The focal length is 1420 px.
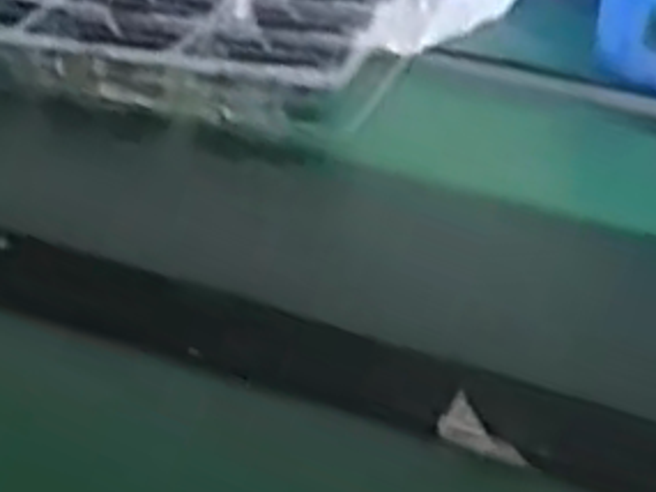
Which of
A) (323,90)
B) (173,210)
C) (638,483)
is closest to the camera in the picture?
(638,483)

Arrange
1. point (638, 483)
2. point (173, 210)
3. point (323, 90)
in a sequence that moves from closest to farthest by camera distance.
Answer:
point (638, 483) < point (323, 90) < point (173, 210)

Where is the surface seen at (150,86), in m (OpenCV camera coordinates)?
(-0.094, -0.085, 0.752)

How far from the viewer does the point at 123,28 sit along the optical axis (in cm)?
81.4

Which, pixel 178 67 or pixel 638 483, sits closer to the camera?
pixel 638 483

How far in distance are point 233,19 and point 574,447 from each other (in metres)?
0.325

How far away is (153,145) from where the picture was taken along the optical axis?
0.809m

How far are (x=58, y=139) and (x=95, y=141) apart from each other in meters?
0.023

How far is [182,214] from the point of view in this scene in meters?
0.825

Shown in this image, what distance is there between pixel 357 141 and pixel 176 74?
0.103 m

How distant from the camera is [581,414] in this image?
66.5 cm

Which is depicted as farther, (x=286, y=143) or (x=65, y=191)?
(x=65, y=191)

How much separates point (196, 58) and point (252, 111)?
47 mm

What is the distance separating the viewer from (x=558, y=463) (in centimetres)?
66.4

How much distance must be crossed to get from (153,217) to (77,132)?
67 millimetres

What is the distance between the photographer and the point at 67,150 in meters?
0.827

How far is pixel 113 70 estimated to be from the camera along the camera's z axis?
0.750 meters

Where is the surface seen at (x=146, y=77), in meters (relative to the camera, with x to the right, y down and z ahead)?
(-0.097, -0.090, 0.752)

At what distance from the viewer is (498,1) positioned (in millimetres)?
900

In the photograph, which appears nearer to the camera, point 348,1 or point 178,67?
point 178,67

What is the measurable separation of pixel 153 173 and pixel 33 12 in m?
0.115

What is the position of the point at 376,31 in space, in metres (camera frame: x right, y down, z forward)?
(0.028, -0.124, 0.828)

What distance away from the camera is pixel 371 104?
2.497 ft
